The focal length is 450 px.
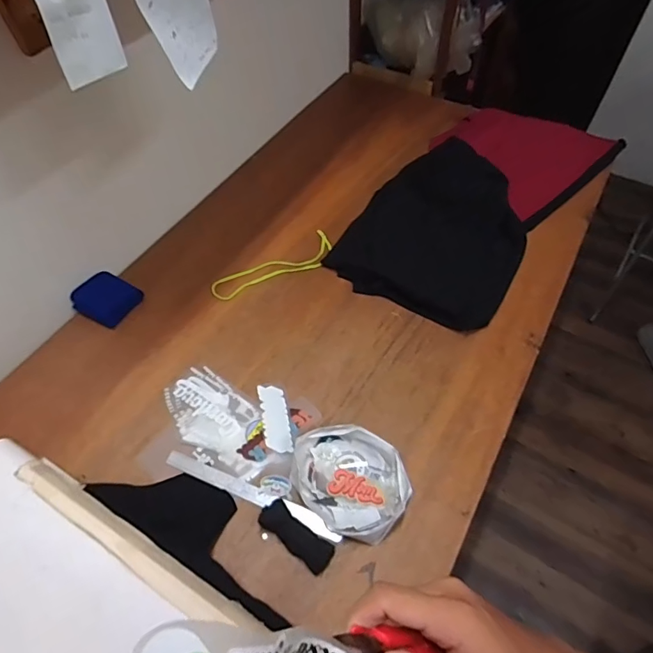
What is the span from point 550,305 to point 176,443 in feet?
2.68

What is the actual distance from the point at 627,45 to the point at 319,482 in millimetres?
2511

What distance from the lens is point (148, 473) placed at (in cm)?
79.0

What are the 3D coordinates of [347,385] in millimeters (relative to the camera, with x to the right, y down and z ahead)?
(41, 118, 901)

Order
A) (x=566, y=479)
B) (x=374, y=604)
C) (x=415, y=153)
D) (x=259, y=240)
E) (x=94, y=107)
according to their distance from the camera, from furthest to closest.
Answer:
(x=566, y=479) → (x=415, y=153) → (x=259, y=240) → (x=94, y=107) → (x=374, y=604)

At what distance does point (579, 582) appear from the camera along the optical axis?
1.44 m

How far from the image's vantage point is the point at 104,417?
2.861 feet

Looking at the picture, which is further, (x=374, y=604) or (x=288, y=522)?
(x=288, y=522)

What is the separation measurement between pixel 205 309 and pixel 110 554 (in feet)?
1.78

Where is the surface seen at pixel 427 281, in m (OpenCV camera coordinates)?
(0.219, -0.098, 0.994)

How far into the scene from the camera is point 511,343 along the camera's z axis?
955 mm

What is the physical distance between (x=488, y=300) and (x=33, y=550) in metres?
0.92

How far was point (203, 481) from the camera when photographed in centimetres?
79.4

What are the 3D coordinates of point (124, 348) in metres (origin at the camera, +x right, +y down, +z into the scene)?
(-0.433, 0.048, 0.967)

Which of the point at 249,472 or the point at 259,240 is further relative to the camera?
the point at 259,240

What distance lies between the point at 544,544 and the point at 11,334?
1.63m

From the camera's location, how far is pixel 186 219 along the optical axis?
120.0 centimetres

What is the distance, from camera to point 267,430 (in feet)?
2.77

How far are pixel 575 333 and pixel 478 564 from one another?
39.80 inches

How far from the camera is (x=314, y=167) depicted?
1314mm

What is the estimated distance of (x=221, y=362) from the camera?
0.93 m

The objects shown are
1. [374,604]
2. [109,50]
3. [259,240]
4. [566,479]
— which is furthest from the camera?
[566,479]

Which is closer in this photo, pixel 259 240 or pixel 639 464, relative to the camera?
pixel 259 240
